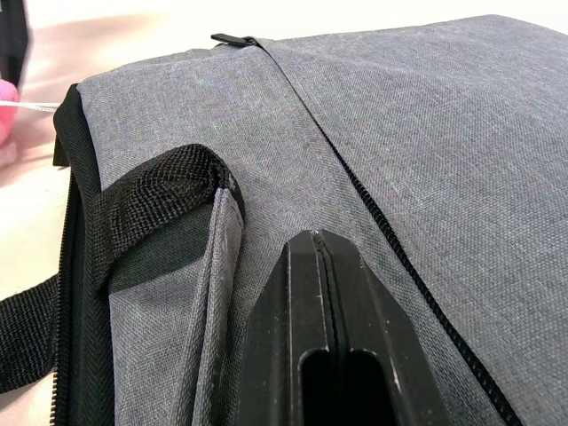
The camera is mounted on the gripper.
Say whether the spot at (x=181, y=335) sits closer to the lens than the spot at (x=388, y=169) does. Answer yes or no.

Yes

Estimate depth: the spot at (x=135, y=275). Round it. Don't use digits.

Ten centimetres

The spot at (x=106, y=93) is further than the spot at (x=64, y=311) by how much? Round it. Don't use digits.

Five centimetres

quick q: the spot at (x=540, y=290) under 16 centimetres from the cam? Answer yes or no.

Yes

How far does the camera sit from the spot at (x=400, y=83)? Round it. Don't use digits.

Thirteen centimetres

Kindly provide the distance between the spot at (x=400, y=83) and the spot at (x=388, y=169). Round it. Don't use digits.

Four centimetres

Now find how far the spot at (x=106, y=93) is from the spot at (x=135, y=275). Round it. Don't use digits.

Nine centimetres

